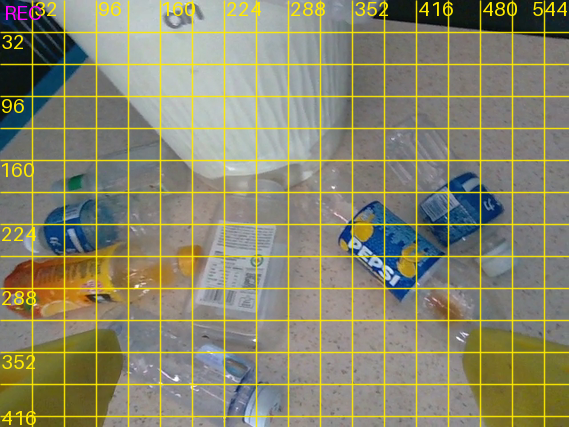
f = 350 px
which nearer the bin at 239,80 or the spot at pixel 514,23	the bin at 239,80
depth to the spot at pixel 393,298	33 cm
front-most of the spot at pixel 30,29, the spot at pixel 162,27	the spot at pixel 162,27
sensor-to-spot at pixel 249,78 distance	26 cm
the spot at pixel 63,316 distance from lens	39 cm
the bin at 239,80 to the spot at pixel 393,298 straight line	24 cm
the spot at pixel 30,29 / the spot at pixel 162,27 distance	59 cm
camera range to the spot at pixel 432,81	44 cm
